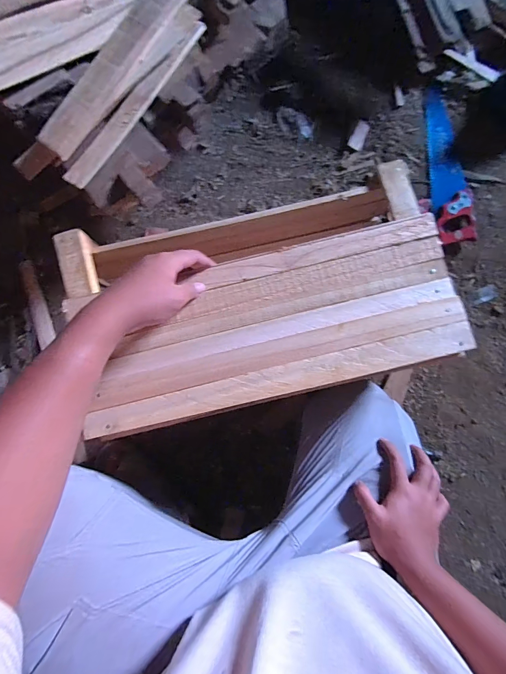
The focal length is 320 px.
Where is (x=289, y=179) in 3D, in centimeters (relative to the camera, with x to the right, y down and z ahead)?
(9.4, -40.3, 82.6)

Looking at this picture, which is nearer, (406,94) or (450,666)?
(450,666)

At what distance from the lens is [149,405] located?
0.424m

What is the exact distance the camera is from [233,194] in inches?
32.47

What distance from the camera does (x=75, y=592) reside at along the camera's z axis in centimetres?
30.4

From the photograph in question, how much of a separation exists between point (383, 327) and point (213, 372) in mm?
232

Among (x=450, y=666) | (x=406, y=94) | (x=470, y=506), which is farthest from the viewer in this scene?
(x=406, y=94)

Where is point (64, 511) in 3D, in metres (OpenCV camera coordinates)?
(-0.195, 0.180, 0.334)

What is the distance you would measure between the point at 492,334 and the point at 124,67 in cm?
90.3

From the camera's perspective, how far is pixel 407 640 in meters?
0.267

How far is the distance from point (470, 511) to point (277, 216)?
0.752 m

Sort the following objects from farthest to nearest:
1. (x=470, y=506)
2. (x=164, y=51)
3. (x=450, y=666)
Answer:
(x=470, y=506) > (x=164, y=51) > (x=450, y=666)

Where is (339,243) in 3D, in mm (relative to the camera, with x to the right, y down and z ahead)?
(121, -130, 449)

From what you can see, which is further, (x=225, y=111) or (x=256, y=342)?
(x=225, y=111)

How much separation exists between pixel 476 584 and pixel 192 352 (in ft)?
2.602

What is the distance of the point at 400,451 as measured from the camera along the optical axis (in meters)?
0.522

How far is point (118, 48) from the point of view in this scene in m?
0.439

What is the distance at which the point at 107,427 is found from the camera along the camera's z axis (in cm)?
41.8

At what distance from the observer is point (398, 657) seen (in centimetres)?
25.1

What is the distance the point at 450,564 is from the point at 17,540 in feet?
2.697

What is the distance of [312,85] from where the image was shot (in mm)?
842

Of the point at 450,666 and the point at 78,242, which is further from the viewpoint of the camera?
the point at 78,242

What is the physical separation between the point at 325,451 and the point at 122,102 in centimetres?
61.2
